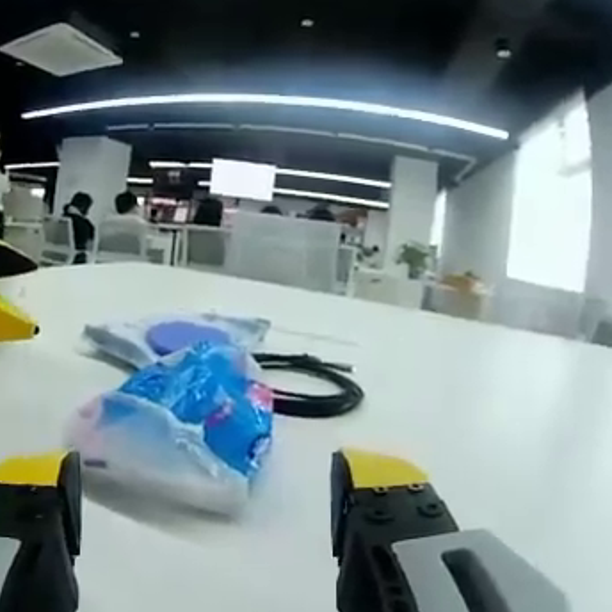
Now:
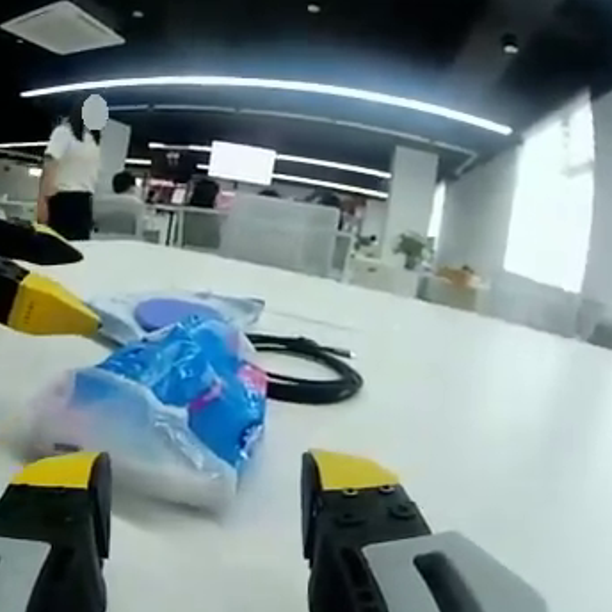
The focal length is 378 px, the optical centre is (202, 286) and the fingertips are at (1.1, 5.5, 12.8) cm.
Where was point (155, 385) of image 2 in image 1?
[174, 405]
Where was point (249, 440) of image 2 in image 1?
[258, 451]
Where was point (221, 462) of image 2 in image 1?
[233, 471]
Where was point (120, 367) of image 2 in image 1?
[142, 391]
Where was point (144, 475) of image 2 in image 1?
[168, 485]
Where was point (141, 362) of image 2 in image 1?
[160, 385]
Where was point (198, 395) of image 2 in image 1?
[211, 413]
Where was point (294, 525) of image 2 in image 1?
[321, 525]
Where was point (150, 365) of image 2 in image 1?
[168, 388]
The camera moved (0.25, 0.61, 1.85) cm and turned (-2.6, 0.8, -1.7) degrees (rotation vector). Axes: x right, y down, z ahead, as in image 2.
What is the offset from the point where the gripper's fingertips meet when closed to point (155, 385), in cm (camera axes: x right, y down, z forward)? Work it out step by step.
Match in image 1: (174, 405)
Lens distortion: small
Without the rotation = (174, 405) rotated by (2.6, -0.8, 1.7) degrees = (166, 386)
Disparity in x = 166 - 155 = 11 px
Pixels from centre = 166 - 202 = -36 px
Depth = (focal length * move right - pixels from centre * move ahead) / disparity = (378 * 0.25 - (-36) * 1.85) / 11 = (94.5 - (-66.6)) / 11 = 161.1 / 11 = 14.6 cm
Right of the camera = (x - centre x) * depth / focal length = (155 - 202) * 14.6 / 378 = -1.8 cm
Down from the camera = (y - centre y) * depth / focal length = (385 - 286) * 14.6 / 378 = 3.8 cm
Offset = (right, down, depth) - fingertips = (-1.8, 3.8, 14.6) - (1.1, 5.5, 12.8) = (-2.9, -1.7, 1.8) cm
Between the fingers? no
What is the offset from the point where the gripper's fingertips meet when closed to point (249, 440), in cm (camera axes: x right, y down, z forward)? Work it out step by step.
Match in image 1: (258, 451)
Lens distortion: too large to triangulate
Estimated depth ~ 15.7 cm
Right of the camera ~ 2.1 cm
Down from the camera ~ 6.8 cm
Offset = (right, down, depth) - fingertips = (2.1, 6.8, 15.7) - (1.1, 5.5, 12.8) = (1.0, 1.3, 2.9) cm
Between the fingers? no
